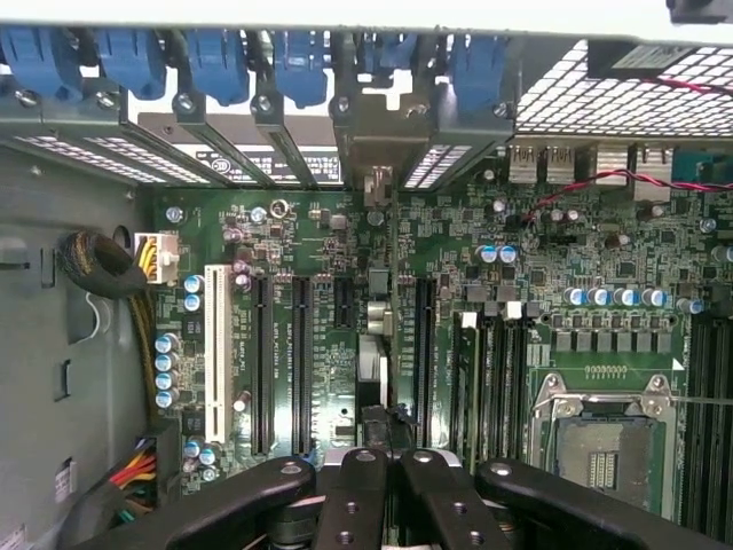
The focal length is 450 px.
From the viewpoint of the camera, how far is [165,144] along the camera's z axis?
0.142 meters

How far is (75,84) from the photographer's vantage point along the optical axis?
10.8 centimetres

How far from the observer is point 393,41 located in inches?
4.17

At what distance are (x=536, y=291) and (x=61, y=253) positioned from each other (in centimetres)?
20.9

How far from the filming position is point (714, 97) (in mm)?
142

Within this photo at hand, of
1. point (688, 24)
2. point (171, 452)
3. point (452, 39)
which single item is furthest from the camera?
point (171, 452)

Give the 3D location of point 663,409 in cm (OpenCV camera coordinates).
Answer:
(15.5, 6.7, 23.2)

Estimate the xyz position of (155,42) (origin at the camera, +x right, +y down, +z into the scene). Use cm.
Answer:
(-4.9, -5.5, 10.4)

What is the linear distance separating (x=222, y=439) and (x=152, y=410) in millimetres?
41

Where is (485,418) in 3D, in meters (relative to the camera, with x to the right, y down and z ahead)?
(0.061, 0.071, 0.230)

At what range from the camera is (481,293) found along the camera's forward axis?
0.740ft

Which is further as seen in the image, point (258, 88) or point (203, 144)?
point (203, 144)

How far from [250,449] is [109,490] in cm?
6.6

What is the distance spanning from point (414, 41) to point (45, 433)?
17.6 centimetres

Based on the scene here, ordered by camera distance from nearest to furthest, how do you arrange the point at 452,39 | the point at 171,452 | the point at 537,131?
1. the point at 452,39
2. the point at 537,131
3. the point at 171,452

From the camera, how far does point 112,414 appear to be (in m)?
0.201

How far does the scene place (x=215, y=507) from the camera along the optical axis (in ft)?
0.277

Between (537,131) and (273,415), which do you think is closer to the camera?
(537,131)

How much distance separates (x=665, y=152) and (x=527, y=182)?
5.9cm

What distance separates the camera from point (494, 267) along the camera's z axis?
228 mm

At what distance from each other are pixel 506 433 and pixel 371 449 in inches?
5.57

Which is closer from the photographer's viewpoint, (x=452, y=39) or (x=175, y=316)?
(x=452, y=39)

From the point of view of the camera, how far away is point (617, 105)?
153mm
